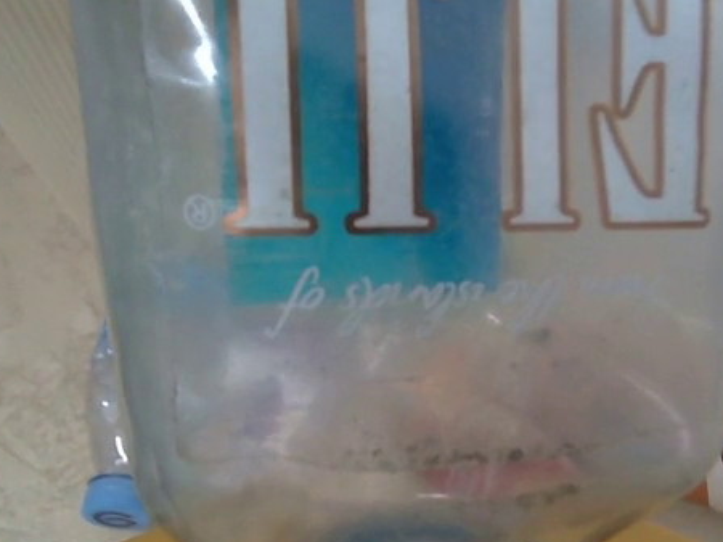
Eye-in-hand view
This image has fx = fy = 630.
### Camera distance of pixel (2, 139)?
Roughly 22.4 in.

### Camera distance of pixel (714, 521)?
Roughly 11.2 in.

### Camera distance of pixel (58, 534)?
Roughly 12.8 in.

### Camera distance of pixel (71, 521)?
Roughly 12.9 in.

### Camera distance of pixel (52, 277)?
Roughly 17.7 in.

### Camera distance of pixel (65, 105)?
Roughly 12.5 in.

